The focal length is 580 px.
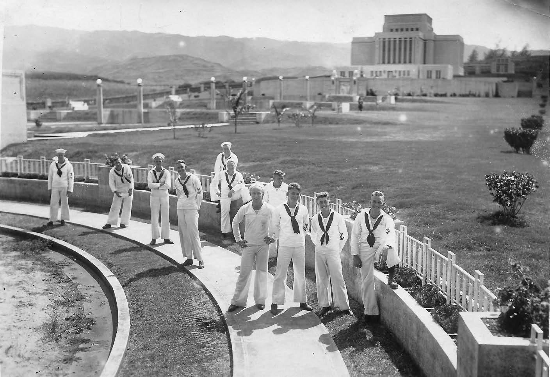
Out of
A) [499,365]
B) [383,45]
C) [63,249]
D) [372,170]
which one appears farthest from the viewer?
[383,45]

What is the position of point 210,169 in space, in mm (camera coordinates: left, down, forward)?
(2042, -616, 18484)

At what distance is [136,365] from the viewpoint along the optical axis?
5.97 metres

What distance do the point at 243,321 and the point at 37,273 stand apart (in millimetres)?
4437

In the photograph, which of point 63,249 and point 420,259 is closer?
point 420,259

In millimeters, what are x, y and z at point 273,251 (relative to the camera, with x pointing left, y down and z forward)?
(20, 1110, 10141)

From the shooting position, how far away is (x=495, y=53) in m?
73.6

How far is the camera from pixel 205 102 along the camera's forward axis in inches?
2016

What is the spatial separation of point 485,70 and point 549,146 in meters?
59.9

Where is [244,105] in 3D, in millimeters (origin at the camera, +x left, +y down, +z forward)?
(1853, -5049, 35281)

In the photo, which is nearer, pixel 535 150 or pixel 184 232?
pixel 184 232

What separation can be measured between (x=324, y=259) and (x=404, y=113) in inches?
1149

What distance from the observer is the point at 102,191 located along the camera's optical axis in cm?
1504

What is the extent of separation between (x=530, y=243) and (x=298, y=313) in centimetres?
481

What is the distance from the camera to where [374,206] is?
6770 millimetres

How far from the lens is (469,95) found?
2137 inches

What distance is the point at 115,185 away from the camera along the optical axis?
1225 cm

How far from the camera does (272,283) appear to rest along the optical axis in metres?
8.69

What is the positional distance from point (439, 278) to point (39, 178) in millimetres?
13008

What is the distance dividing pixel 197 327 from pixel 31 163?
11831mm

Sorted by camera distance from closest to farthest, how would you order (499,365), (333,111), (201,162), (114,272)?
(499,365) < (114,272) < (201,162) < (333,111)

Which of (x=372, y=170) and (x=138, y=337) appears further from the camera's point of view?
(x=372, y=170)

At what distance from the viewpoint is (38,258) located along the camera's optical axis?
1055 centimetres
